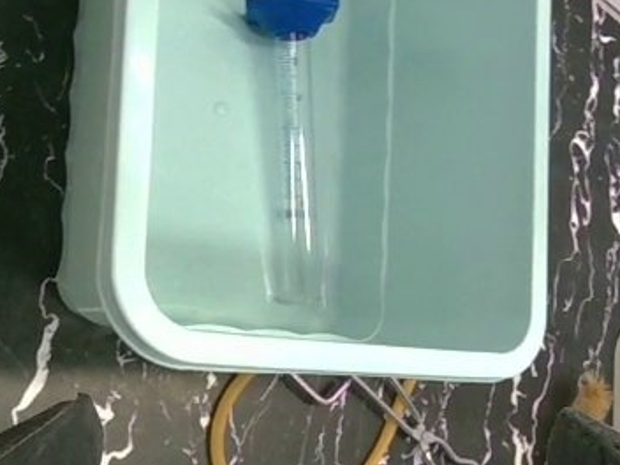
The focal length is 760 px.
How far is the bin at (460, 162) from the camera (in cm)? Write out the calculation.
Actual size ≈ 23.0 cm
Edge pixels: (71, 133), (549, 140)
Size in pixels = √((549 - 71)² + (140 - 133)²) = 478 px
Distance from the camera = focal length · actual size / size in pixels = 760 · 23.0 / 478 = 36.6 cm
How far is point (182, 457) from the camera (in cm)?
40.9
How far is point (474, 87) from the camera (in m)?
0.392
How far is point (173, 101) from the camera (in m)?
0.405
